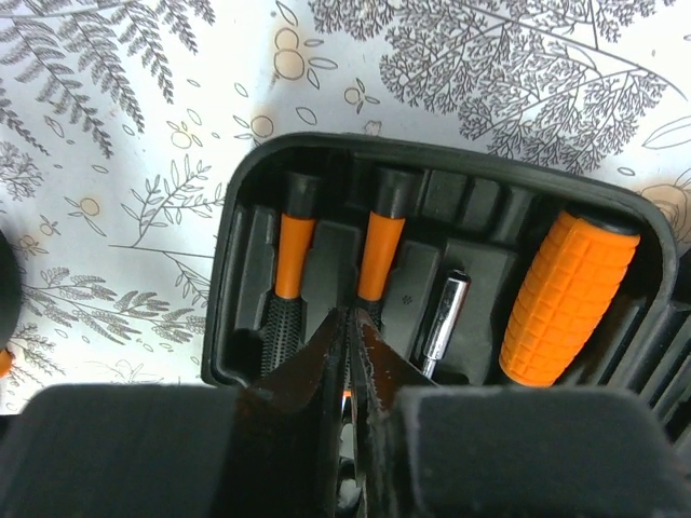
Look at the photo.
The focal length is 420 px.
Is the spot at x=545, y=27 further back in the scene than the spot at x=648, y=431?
yes
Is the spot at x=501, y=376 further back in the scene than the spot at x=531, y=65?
yes
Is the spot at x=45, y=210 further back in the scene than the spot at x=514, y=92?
yes
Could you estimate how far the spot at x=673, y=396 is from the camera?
about 6.0 inches
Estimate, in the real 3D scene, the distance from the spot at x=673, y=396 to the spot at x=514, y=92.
about 4.9 inches
